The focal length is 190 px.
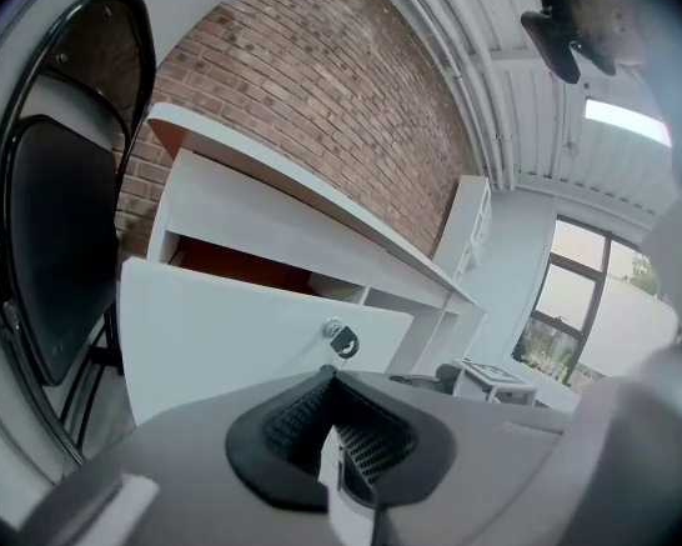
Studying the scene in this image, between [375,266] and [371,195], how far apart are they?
2.759 ft

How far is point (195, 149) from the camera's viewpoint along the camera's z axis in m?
0.125

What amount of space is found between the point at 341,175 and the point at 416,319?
2.479ft

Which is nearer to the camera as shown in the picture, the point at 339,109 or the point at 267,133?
the point at 267,133

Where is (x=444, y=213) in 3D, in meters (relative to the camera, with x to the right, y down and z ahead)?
(1.028, -0.603, 1.726)

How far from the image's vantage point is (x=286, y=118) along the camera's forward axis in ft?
2.040

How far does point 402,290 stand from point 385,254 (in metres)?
0.139

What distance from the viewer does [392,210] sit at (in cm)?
121.1

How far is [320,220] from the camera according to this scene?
0.238 metres

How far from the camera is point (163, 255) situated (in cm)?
15.4

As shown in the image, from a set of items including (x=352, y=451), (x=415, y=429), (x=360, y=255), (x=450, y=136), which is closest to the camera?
(x=415, y=429)

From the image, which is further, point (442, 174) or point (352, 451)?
point (442, 174)

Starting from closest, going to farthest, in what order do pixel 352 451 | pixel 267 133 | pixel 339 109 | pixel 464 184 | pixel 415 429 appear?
pixel 415 429
pixel 352 451
pixel 267 133
pixel 339 109
pixel 464 184

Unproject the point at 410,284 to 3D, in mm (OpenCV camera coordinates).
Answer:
(175, 28, 462)

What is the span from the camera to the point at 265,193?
186 mm

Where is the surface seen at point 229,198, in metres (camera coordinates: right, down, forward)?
(-0.112, -0.077, 0.166)

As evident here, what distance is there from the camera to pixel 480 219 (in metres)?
1.575

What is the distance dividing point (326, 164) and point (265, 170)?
785 millimetres

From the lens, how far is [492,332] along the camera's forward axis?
6.853ft

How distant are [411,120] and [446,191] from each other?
0.831 m

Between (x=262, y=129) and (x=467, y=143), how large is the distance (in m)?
2.277

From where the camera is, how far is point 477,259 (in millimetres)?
2014
